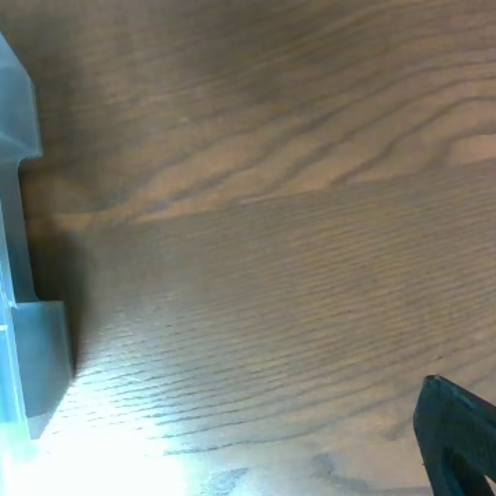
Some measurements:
### What's the distance between the gripper's fingertips and the container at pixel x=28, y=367? Use meters.
0.131

